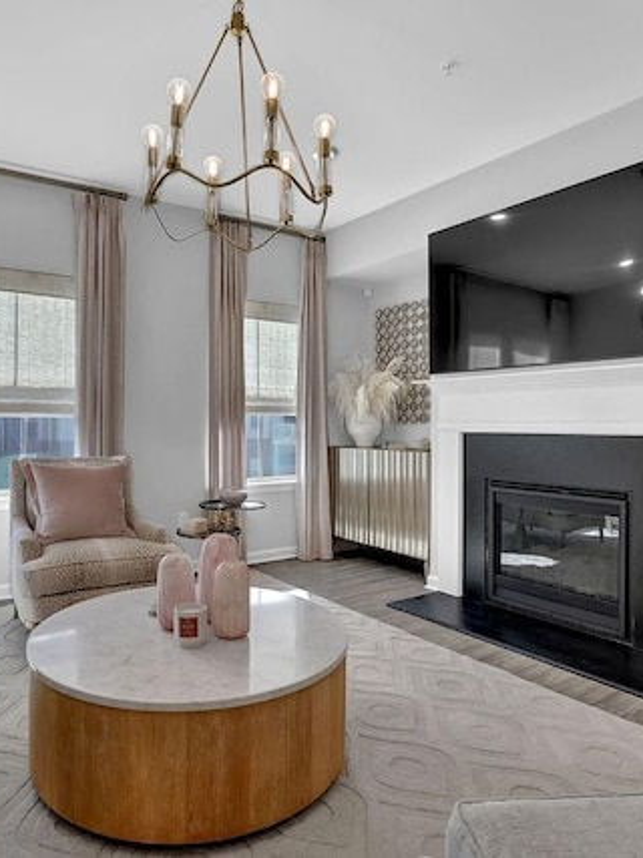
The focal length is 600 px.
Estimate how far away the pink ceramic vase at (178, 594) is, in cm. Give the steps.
Edges: (172, 551), (172, 631)
True size ≈ 26.8 cm
Size in the image = 631 - 551 = 80 px
Distance from the camera = focal length · true size / size in the image = 600 · 26.8 / 80 = 201.0 cm
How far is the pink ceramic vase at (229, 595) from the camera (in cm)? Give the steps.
Edges: (230, 561), (229, 640)
True size ≈ 25.6 cm
Size in the image = √((230 - 229)² + (640 - 561)²) = 79 px
Distance from the camera = focal length · true size / size in the image = 600 · 25.6 / 79 = 194.4 cm
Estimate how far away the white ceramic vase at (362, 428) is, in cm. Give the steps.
Edges: (345, 427), (382, 427)
True size ≈ 30.0 cm
Size in the image = 382 - 345 = 37 px
Distance from the camera = focal length · true size / size in the image = 600 · 30.0 / 37 = 486.5 cm
